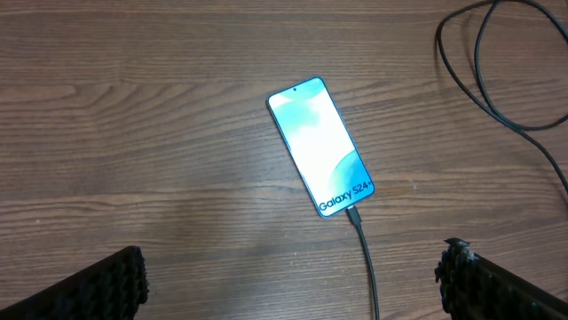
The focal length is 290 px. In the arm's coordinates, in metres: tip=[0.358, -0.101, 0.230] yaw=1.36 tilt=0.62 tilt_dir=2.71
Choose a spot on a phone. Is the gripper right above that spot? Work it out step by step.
Phone: pixel (311, 124)
Spot straight below the gripper: (250, 221)
Error right in the picture ~ 0.067 m
Error up in the picture ~ 0.114 m
Picture right, in the arm's axes = (cos(yaw), sin(yaw)) = (cos(1.36), sin(1.36)) = (0.209, 0.978)
Picture up, in the arm's axes = (-sin(yaw), cos(yaw)) = (-0.978, 0.209)
Move = error right * picture right + error up * picture up = 0.067 * (0.209, 0.978) + 0.114 * (-0.978, 0.209) = (-0.097, 0.089) m
Goal = tip + move = (0.358, -0.101) + (-0.097, 0.089) = (0.261, -0.012) m
Length of the move = sqrt((-0.097)**2 + 0.089**2) = 0.132 m
Lined up (within 0.02 m)? 0.132 >= 0.02, so no
